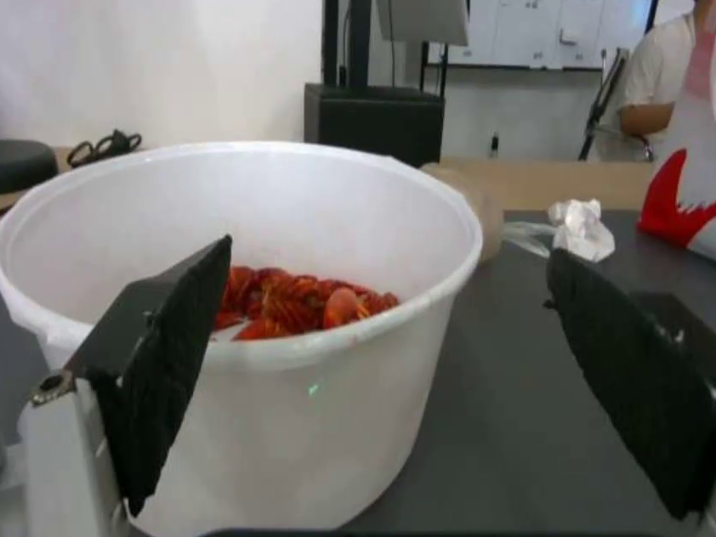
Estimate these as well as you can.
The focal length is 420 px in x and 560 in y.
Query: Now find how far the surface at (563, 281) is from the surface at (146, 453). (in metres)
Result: Approx. 0.107 metres
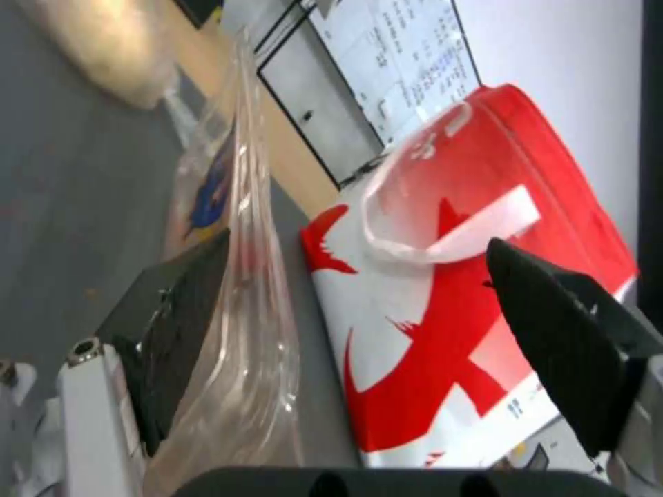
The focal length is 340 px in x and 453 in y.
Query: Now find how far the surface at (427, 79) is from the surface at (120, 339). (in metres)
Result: Approx. 3.212 metres
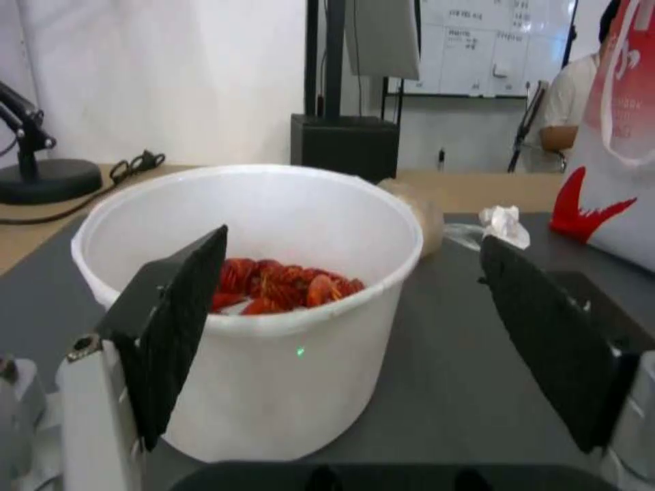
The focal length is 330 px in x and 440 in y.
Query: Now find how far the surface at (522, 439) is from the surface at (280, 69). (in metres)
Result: Approx. 0.662 metres
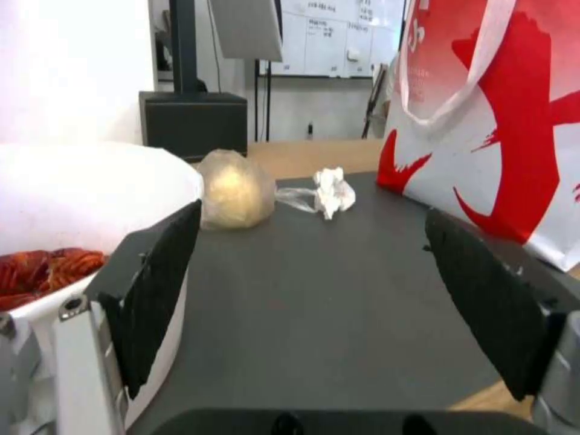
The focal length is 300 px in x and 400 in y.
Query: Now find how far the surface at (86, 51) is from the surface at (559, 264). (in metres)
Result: Approx. 0.815 metres
